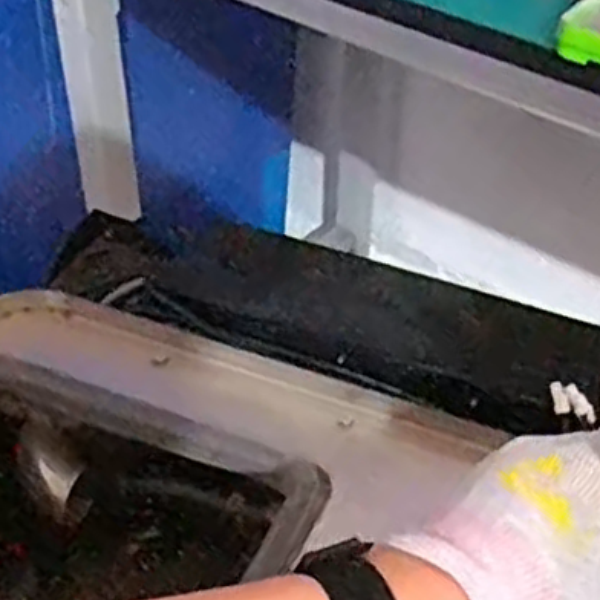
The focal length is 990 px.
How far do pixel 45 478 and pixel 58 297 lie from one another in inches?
4.63

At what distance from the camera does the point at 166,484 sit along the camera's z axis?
52.3cm

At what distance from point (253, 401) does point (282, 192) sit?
38.92 inches

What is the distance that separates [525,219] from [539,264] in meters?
0.07

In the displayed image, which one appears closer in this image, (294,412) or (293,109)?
(294,412)

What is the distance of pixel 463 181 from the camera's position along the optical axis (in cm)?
143.6

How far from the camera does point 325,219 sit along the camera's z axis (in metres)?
1.51

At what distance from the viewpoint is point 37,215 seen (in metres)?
0.99

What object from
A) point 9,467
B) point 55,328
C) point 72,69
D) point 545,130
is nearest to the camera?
point 9,467

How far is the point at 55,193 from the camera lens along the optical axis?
3.248 feet

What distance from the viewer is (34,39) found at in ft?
2.94

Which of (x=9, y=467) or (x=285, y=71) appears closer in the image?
(x=9, y=467)

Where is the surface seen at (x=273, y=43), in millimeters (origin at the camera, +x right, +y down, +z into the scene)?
(-35, -340, 1344)

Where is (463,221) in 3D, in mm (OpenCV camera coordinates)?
(242, -117, 1469)

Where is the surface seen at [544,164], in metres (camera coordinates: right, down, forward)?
(0.342, -0.189, 1.383)

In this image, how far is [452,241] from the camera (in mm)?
1482

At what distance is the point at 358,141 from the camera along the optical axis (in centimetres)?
143.8

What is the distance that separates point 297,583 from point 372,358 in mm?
261

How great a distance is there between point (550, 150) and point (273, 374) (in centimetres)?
94.5

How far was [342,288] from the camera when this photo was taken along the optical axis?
603 mm

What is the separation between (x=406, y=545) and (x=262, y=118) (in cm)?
111.6

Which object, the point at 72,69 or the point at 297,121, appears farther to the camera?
the point at 297,121

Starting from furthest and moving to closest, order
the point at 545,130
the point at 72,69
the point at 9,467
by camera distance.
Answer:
the point at 545,130 > the point at 72,69 > the point at 9,467
